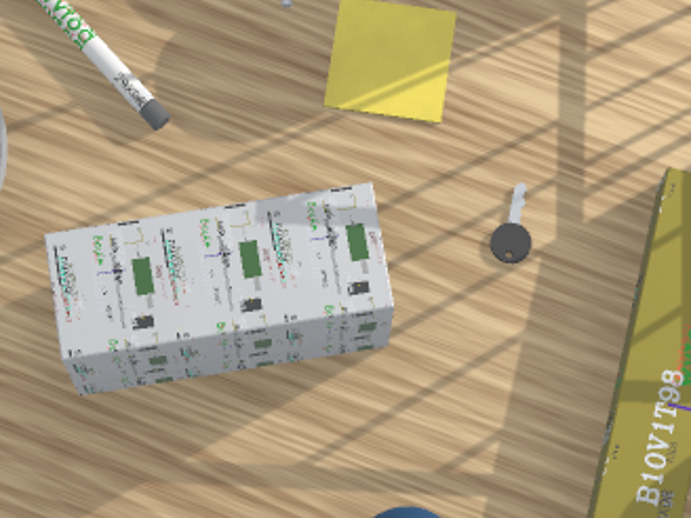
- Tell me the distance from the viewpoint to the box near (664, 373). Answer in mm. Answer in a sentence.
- The camera is separated from the box near (664, 373) by 1167 millimetres.
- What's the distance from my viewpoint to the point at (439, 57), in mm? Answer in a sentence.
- The range from the camera to the point at (439, 57) is 1243 millimetres.
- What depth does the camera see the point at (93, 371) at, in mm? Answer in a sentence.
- The distance from the camera to the point at (93, 371) is 1144 millimetres.
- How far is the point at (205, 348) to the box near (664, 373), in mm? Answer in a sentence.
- distance from the point at (205, 348) to the box near (664, 373) is roughly 234 millimetres
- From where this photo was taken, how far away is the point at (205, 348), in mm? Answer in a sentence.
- The camera sees the point at (205, 348) at a depth of 1136 millimetres.
